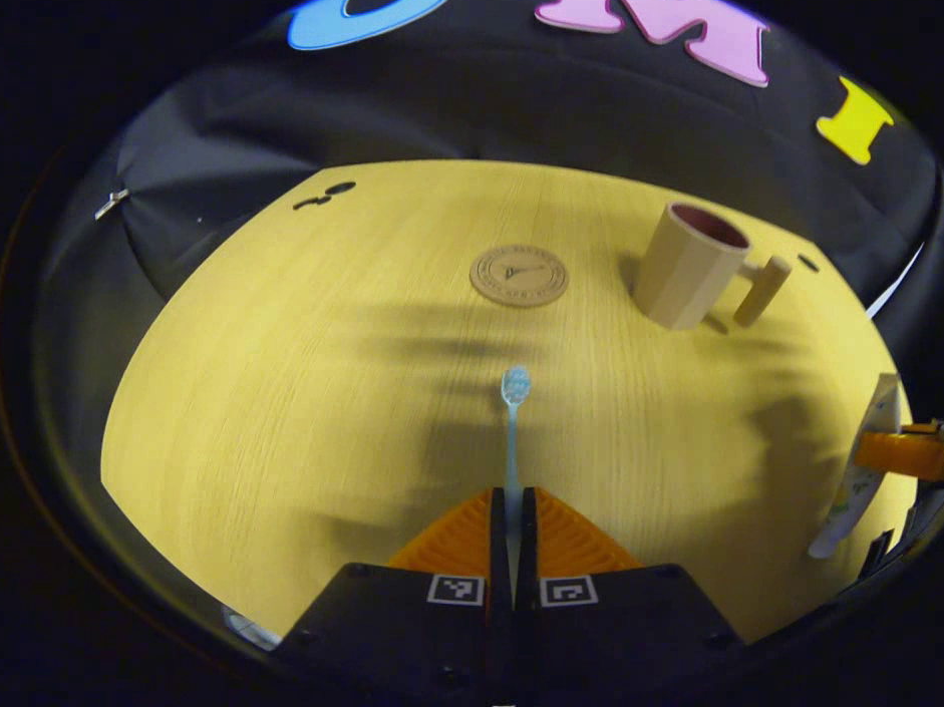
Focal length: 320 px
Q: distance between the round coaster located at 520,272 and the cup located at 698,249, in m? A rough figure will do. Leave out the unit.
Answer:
0.16
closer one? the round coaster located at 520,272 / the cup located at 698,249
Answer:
cup
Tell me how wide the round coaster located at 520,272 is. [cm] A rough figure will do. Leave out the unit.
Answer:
9
